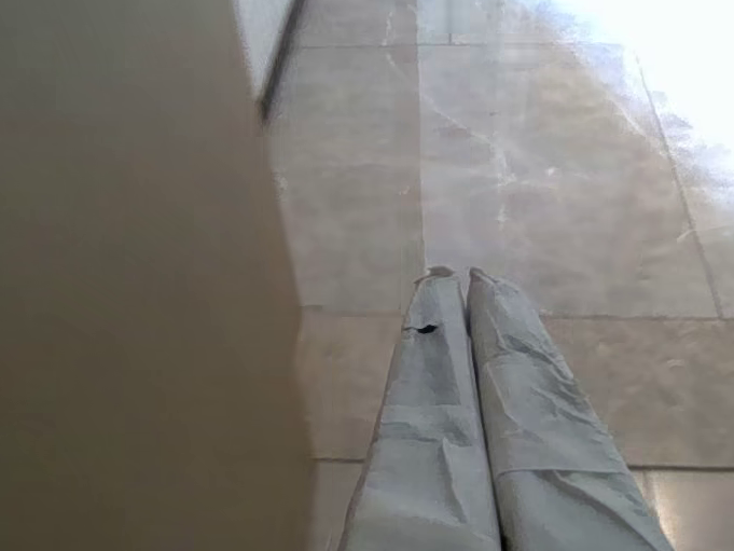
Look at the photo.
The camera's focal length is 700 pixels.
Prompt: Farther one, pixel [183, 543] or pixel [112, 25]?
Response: pixel [183, 543]

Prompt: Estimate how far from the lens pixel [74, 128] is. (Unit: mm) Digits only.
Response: 318

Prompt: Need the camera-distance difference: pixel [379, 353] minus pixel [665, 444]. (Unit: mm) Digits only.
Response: 142

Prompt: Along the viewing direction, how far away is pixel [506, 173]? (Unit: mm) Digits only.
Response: 1277

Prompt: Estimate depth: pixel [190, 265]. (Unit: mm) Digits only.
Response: 452

